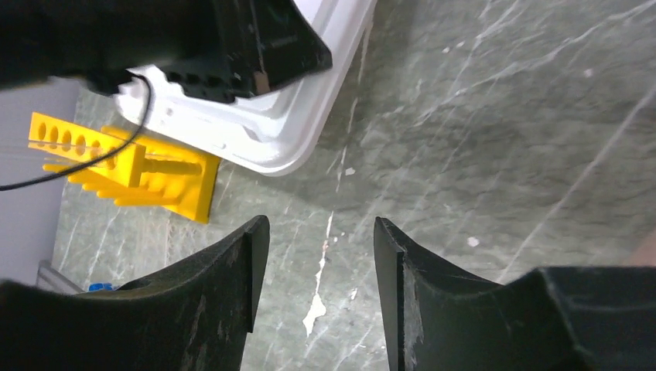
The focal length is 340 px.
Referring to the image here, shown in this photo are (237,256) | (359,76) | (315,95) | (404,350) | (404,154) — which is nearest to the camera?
(404,350)

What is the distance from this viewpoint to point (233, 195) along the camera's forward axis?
1.166 ft

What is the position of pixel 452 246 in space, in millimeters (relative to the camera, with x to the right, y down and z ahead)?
(87, 46, 245)

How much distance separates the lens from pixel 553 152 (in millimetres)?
218

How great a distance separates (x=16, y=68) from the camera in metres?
0.106

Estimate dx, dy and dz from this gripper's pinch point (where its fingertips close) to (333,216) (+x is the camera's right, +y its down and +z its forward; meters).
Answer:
(0.005, 0.010, 0.146)

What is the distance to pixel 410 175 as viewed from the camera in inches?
10.37

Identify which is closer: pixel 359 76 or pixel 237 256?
pixel 237 256

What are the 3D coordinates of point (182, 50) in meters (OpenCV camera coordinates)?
(-0.066, -0.059, 0.147)

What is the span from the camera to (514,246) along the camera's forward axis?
0.739 feet

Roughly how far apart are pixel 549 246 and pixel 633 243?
42mm

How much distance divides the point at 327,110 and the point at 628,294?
22.0cm

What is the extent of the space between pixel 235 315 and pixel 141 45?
10.8cm

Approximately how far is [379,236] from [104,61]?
0.122m

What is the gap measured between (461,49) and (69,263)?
624 millimetres

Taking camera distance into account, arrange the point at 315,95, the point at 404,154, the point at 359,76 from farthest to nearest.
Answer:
1. the point at 359,76
2. the point at 404,154
3. the point at 315,95

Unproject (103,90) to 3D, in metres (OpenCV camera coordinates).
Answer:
(-0.093, -0.038, 0.134)

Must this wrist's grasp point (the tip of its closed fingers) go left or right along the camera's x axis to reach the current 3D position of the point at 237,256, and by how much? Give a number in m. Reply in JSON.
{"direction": "left", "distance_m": 0.025}

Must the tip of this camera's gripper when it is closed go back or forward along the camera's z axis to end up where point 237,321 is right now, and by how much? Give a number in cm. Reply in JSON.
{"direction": "back", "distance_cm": 4.5}

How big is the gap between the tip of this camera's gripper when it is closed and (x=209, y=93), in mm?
91

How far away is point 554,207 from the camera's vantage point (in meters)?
0.216

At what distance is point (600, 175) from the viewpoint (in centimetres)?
20.5

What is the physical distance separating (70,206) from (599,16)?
2.251 feet

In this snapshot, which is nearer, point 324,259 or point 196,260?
point 196,260

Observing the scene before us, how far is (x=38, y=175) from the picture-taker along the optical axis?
1.745 ft

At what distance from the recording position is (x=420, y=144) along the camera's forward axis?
0.857 feet

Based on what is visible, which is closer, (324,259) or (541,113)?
(541,113)
